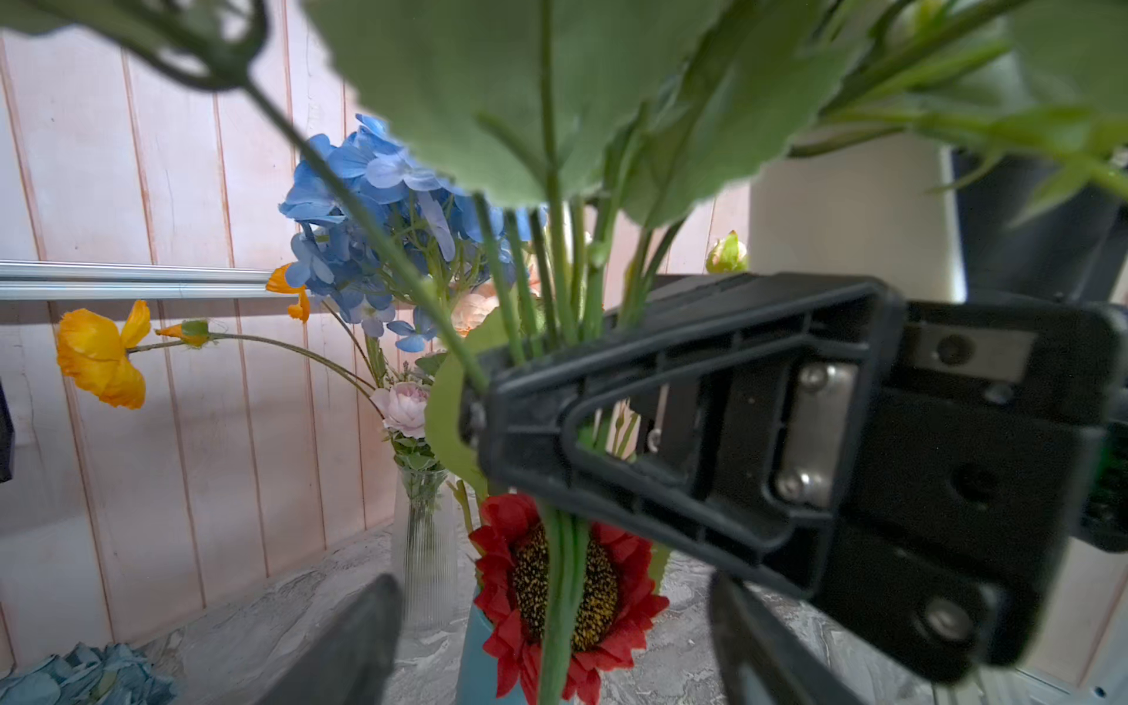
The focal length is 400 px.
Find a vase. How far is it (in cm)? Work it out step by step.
Pixel: (425, 534)
Endpoints: (392, 550), (456, 551)
Size in pixels = √((456 - 392)² + (551 - 550)²) = 64 px
Physical size ≈ 7.5 cm
Depth = focal length · physical size / size in pixels = 400 · 7.5 / 64 = 46.9 cm
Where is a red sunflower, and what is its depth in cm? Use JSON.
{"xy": [620, 606], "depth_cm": 18.6}
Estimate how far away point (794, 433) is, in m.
0.086
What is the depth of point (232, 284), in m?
0.446
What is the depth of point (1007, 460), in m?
0.073
